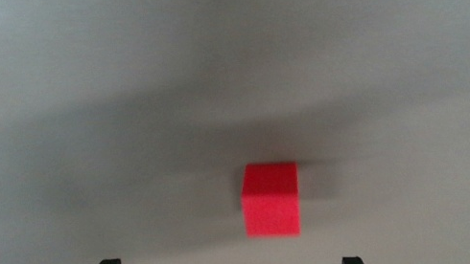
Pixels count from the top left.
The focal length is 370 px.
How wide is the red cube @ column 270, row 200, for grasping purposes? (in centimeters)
roughly 3.6 cm
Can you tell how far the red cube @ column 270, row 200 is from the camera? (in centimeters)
roughly 23.4 cm
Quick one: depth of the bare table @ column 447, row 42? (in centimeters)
roughly 21.3 cm
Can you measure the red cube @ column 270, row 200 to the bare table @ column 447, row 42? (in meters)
roughly 0.141 m
